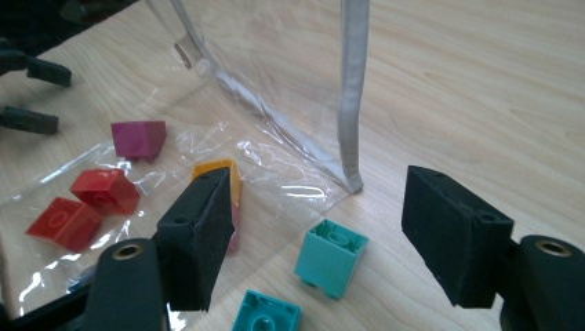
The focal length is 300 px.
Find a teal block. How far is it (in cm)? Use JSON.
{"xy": [334, 246], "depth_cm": 16.6}
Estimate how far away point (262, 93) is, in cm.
29.1
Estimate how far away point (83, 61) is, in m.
0.380
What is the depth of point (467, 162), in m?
0.218
